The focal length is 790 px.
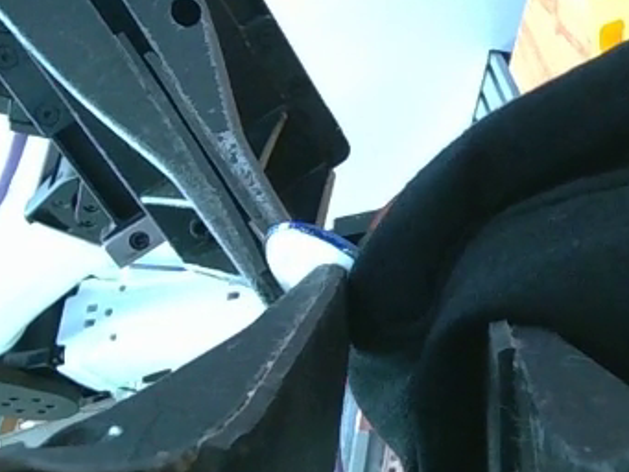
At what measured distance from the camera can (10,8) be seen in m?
0.202

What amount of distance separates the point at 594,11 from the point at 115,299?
35.0 cm

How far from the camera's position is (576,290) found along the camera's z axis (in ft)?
0.367

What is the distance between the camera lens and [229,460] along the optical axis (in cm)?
7.2

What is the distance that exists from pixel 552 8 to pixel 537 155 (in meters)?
0.494

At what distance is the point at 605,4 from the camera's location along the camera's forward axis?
426 millimetres

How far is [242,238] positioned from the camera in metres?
0.178

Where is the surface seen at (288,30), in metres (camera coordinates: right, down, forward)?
(-0.021, -0.188, 0.725)

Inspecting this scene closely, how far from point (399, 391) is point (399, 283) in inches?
0.75

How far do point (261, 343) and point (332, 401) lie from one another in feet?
0.087

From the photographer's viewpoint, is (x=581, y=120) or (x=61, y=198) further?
(x=61, y=198)

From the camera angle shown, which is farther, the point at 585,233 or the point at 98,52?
the point at 98,52

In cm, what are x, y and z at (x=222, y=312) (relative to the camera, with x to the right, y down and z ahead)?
(-5.5, 4.7, 51.5)

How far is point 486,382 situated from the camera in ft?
0.404

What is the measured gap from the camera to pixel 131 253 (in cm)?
24.9

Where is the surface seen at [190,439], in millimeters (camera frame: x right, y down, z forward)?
(-10, 18, 74)

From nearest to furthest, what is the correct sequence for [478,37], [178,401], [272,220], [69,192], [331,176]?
1. [178,401]
2. [272,220]
3. [331,176]
4. [69,192]
5. [478,37]

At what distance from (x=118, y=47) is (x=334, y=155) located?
0.072 meters

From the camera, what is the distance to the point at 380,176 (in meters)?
0.821

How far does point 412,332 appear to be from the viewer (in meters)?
0.135

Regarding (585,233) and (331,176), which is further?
(331,176)

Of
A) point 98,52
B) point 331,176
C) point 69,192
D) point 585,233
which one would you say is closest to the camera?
point 585,233

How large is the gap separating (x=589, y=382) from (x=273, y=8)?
2.190ft
